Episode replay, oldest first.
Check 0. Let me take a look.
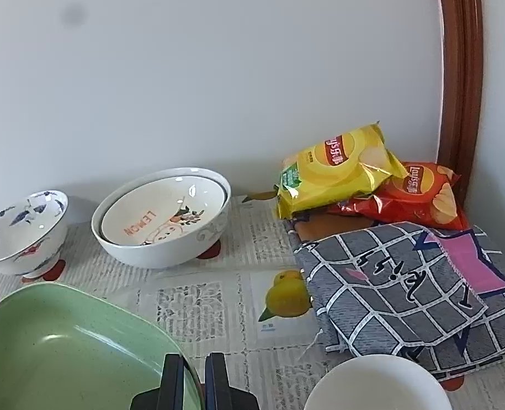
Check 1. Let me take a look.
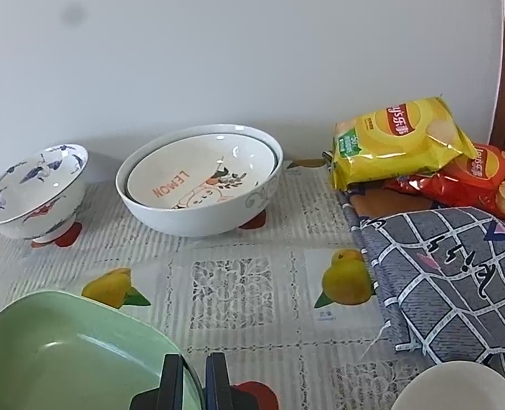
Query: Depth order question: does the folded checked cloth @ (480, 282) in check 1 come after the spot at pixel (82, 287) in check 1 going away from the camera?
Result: no
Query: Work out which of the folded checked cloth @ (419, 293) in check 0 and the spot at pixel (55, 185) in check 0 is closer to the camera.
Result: the folded checked cloth @ (419, 293) in check 0
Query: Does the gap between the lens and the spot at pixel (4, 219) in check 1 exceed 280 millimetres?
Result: yes
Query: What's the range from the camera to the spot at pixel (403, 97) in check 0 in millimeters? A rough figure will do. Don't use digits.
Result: five hundred forty-seven millimetres
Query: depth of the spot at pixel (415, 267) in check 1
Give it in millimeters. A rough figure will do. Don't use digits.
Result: two hundred sixty millimetres
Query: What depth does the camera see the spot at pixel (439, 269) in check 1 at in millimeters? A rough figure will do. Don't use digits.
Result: two hundred seventy-nine millimetres
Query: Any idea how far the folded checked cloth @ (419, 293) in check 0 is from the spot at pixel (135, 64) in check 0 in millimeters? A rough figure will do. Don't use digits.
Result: four hundred eighty millimetres
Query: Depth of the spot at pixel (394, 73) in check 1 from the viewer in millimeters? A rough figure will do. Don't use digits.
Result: four hundred sixty millimetres
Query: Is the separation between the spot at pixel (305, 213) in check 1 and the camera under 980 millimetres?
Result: yes
